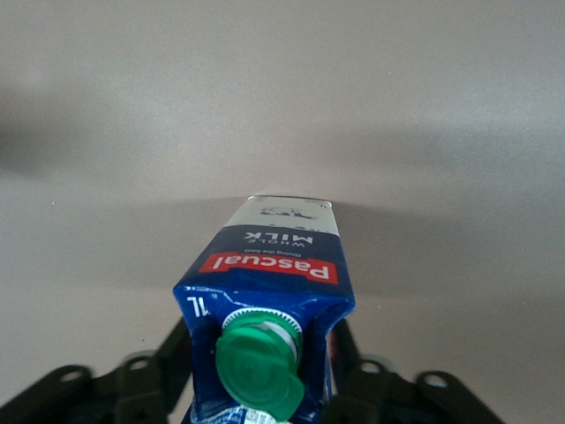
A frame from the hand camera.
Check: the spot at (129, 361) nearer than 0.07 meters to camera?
No
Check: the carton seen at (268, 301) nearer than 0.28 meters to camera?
Yes
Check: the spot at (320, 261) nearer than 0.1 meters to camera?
No
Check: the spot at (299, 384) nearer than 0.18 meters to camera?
Yes
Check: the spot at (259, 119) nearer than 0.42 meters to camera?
Yes
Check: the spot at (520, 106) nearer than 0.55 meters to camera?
Yes
